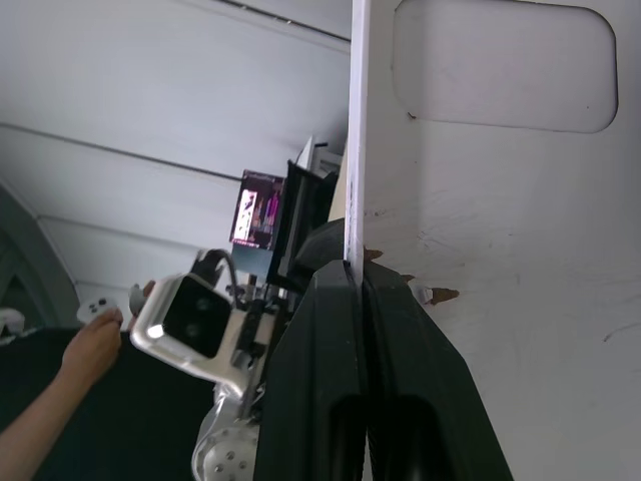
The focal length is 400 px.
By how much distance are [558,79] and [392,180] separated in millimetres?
65

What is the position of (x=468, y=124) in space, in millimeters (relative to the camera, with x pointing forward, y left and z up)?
(118, -46, 35)

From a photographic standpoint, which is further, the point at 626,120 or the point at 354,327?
the point at 626,120

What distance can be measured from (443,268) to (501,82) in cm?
6.1

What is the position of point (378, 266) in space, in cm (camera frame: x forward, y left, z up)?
(8.9, -1.4, -0.6)

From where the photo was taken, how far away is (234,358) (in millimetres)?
233

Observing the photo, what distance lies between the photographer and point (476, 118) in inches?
4.68

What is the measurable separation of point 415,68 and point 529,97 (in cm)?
3.7

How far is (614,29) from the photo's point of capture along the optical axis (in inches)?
4.96

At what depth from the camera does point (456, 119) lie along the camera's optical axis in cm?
11.8

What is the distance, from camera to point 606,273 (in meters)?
0.116

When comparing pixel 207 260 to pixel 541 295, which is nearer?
pixel 541 295

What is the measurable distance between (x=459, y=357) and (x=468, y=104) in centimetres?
8.3

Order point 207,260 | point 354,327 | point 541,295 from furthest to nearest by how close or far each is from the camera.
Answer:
point 207,260
point 541,295
point 354,327

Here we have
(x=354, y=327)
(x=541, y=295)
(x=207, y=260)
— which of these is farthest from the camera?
(x=207, y=260)

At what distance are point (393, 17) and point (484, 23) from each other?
0.096 feet

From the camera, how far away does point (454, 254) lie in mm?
113

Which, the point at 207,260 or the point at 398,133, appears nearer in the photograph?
the point at 398,133

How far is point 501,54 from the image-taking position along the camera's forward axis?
12.2cm

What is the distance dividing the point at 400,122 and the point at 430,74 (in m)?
0.018

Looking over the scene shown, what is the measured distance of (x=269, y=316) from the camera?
0.236 m

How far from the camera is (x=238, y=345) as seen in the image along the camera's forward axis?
0.234 metres

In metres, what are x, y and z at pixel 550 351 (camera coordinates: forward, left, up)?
(0.112, -0.067, -0.032)
